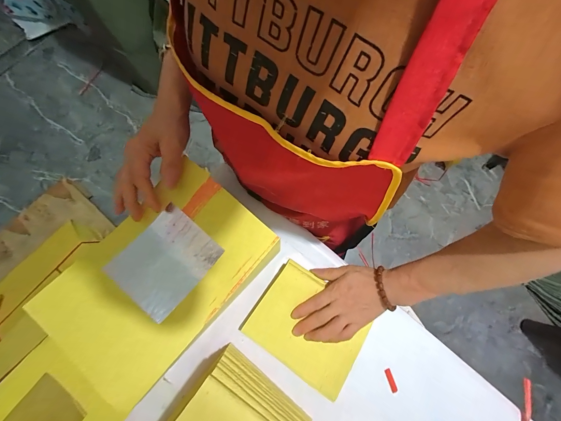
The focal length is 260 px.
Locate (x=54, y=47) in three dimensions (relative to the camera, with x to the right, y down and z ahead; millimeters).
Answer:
(-1345, -970, 1611)

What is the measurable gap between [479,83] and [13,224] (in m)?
1.745

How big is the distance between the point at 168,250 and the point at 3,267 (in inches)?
56.75

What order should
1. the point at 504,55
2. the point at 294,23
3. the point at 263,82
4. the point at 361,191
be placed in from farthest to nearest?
the point at 361,191
the point at 263,82
the point at 294,23
the point at 504,55

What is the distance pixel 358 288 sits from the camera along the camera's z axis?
0.364m

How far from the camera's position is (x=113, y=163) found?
144.3 centimetres

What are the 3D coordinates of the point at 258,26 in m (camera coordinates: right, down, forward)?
(-0.013, -0.111, 0.158)

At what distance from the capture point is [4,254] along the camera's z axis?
118.9cm

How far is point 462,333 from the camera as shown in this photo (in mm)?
1224

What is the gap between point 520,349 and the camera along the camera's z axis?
119.9 cm

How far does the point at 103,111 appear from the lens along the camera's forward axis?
4.968 ft

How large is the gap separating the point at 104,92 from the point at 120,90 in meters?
0.082

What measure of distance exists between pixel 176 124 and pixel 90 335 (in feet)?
0.798

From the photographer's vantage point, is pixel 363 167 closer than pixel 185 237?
Yes

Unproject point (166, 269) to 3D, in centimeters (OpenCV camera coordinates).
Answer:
(-13.1, 6.8, 30.9)

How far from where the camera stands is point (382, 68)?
139 millimetres

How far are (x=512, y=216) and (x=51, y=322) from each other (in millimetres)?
445

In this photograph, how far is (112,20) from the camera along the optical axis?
1.058 meters

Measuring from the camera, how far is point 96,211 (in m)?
1.264

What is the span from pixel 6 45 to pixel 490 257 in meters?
2.529

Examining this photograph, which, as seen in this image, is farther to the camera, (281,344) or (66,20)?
(66,20)

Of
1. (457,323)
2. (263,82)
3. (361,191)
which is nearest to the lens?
(263,82)

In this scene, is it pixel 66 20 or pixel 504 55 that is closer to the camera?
pixel 504 55
